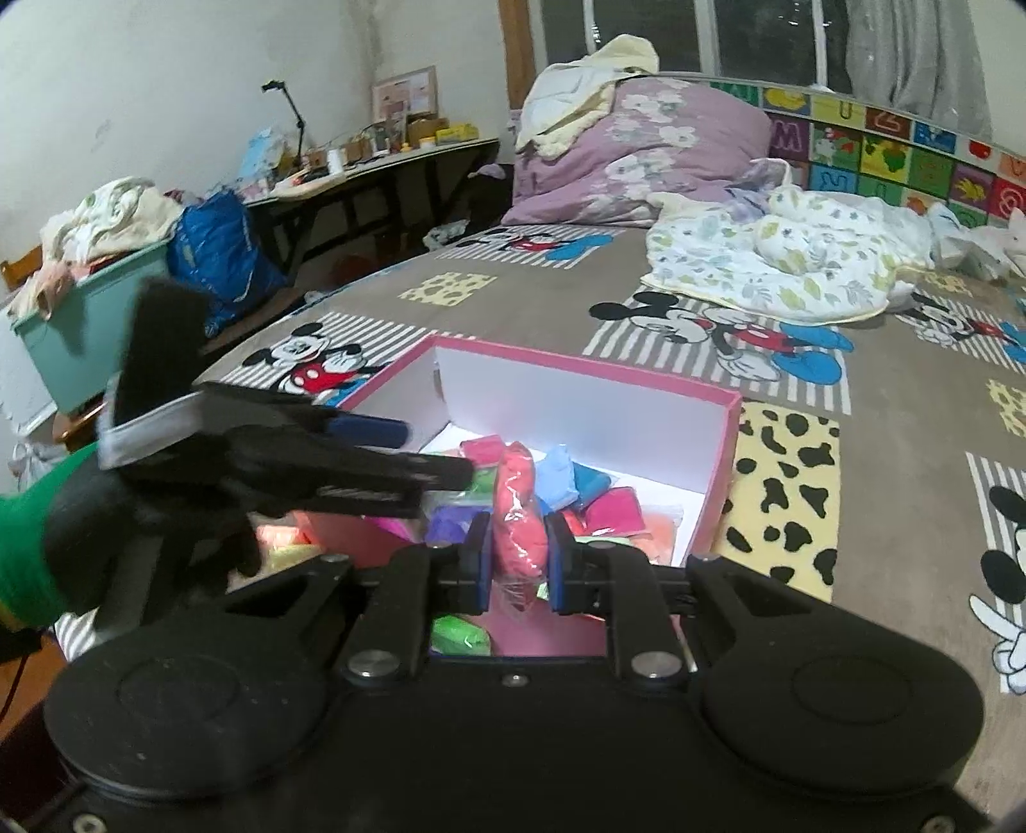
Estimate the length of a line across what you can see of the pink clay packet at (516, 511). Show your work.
Actual size ≈ 1.3 cm
Endpoints: (493, 512), (539, 511)
Size in pixels = √((539 − 493)² + (512 − 511)²) = 46 px
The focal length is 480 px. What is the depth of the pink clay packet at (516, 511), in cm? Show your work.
Depth = focal length × actual size / size in pixels = 480 × 1.3 / 46 = 13.6 cm
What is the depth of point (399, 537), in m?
0.241
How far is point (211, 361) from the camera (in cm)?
109.6
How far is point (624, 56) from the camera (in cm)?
108.8
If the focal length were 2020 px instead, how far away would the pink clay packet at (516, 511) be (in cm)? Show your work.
Depth = focal length × actual size / size in pixels = 2020 × 1.3 / 46 = 57.1 cm
